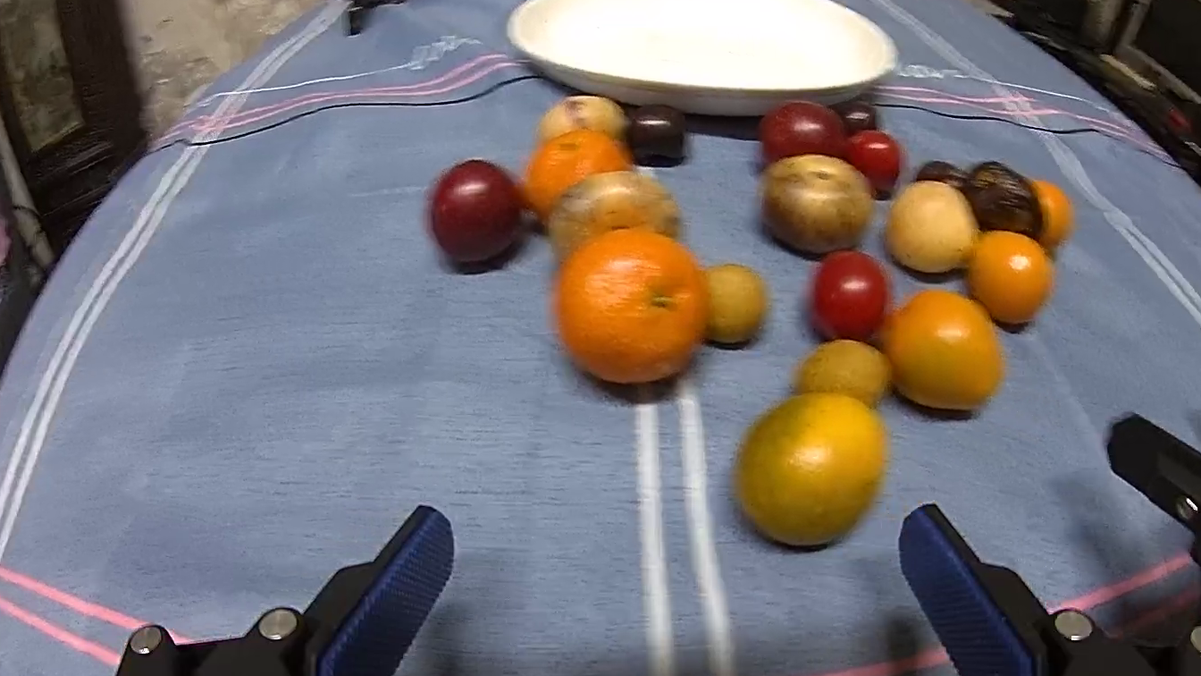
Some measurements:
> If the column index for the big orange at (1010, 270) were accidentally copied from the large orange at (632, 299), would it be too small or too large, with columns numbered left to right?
Too small.
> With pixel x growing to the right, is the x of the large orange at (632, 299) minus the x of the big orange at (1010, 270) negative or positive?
Negative.
